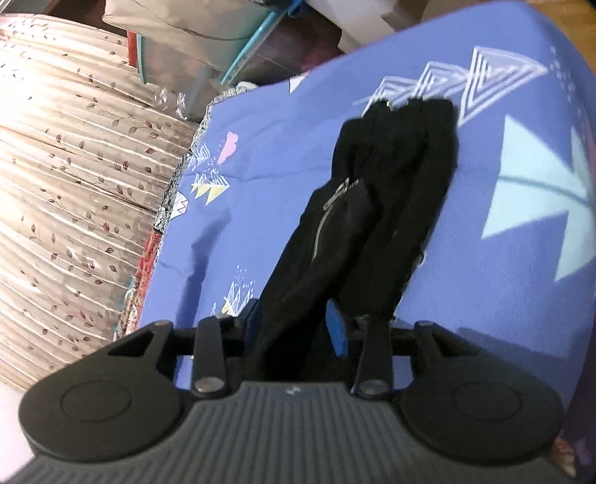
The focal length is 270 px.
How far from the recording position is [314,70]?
1.434 feet

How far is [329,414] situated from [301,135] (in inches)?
15.32

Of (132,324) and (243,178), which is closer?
(243,178)

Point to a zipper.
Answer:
(328, 212)

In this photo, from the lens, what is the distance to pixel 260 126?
21.00 inches

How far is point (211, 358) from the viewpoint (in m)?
0.066

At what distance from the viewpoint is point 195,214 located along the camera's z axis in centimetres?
62.1

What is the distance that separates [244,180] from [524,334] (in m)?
0.530

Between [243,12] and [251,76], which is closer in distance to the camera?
[243,12]

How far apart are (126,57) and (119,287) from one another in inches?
46.93

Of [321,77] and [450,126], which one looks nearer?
[450,126]

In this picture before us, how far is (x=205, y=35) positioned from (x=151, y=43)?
393mm

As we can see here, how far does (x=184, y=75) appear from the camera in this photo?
894 mm

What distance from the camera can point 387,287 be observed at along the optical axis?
0.529ft

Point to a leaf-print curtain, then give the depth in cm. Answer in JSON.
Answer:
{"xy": [75, 168], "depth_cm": 100.3}

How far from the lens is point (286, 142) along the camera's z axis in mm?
428

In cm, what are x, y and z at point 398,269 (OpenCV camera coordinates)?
(6.4, 2.0, 16.2)

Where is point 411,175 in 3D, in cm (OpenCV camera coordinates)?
(8.9, -4.7, 19.5)

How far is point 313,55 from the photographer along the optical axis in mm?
466
